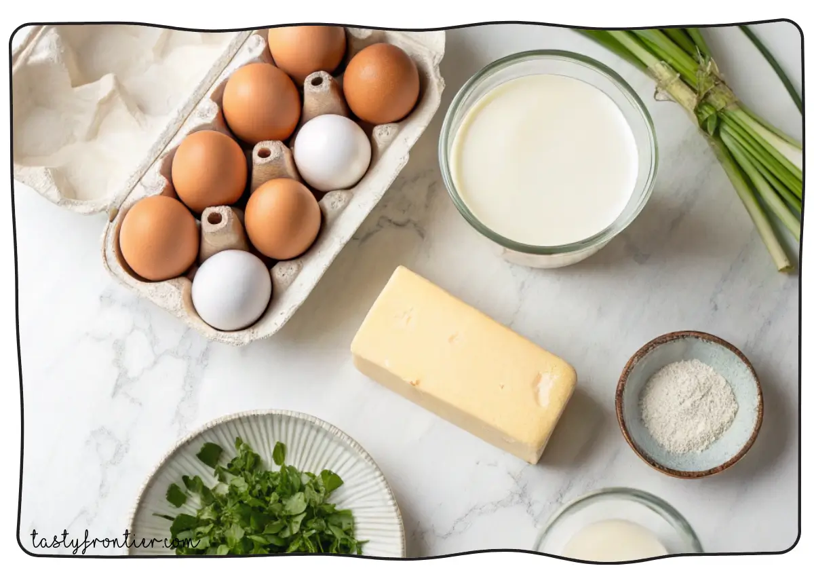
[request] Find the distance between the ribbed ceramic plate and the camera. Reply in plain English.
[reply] It's roughly 65.3 centimetres from the lens.
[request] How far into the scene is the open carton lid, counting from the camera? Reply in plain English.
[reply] About 67.1 centimetres.
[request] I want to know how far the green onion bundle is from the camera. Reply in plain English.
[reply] Maybe 66.0 centimetres.
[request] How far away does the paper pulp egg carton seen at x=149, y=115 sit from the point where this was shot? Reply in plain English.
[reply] 68.3 centimetres, roughly.
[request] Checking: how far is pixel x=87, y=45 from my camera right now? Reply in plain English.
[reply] The camera is 66.9 centimetres from pixel x=87, y=45.
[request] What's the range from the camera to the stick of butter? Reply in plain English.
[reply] Approximately 63.3 centimetres.
